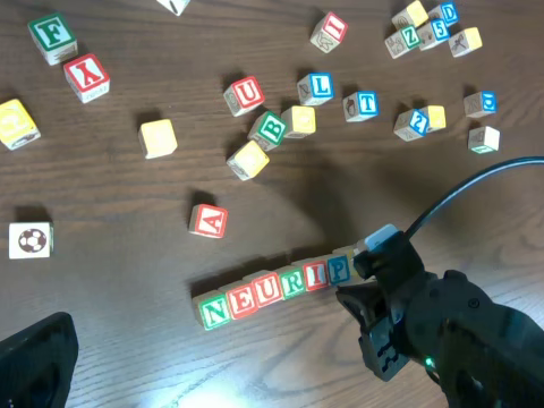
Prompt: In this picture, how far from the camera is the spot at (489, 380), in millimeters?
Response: 71 millimeters

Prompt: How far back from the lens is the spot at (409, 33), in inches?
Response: 20.2 inches

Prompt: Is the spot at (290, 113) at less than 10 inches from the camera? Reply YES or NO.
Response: NO

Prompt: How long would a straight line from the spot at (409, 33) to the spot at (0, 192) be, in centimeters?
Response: 52.6 centimeters

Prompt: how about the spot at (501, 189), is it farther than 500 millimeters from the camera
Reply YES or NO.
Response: YES

